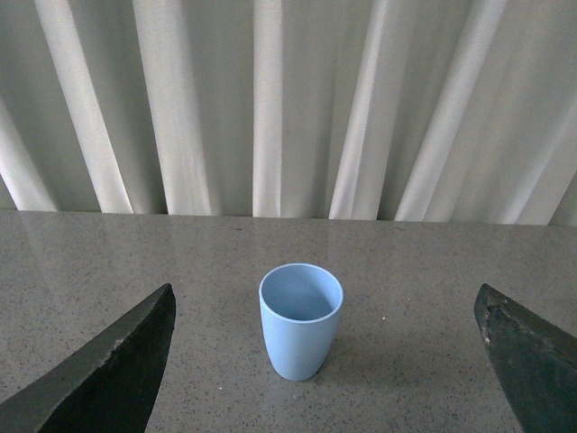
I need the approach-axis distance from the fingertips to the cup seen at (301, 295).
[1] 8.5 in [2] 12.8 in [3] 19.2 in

1

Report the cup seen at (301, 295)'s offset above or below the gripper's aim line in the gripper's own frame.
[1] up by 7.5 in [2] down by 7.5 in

2

